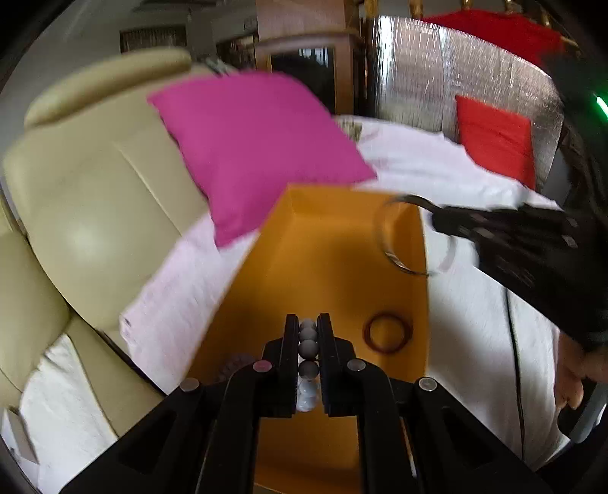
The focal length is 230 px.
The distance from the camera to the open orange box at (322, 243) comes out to 345 mm.
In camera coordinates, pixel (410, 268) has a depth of 273 mm.
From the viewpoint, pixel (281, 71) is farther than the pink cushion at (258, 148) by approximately 395 mm.
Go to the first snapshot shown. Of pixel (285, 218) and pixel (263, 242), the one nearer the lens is pixel (263, 242).
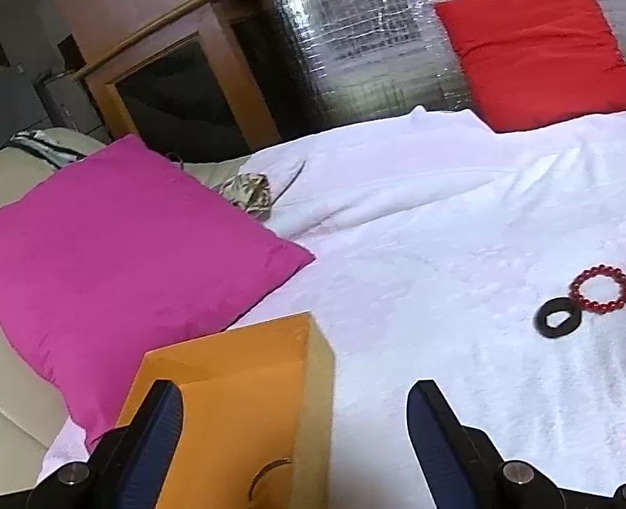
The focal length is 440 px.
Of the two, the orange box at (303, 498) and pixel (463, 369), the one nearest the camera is the orange box at (303, 498).
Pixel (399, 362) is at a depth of 386 mm.
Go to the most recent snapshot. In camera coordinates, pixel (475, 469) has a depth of 75 mm.
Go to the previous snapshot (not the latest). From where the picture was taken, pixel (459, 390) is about 175 mm away.
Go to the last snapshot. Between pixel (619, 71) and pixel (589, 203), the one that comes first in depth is pixel (589, 203).
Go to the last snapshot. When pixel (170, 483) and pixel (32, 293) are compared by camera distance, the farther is pixel (32, 293).
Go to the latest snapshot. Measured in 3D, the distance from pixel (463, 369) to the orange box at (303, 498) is 176 mm.
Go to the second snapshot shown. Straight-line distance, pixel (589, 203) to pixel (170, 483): 571 mm.
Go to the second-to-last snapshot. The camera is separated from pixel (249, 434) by 49 mm.
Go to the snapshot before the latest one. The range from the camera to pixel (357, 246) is 332 mm.
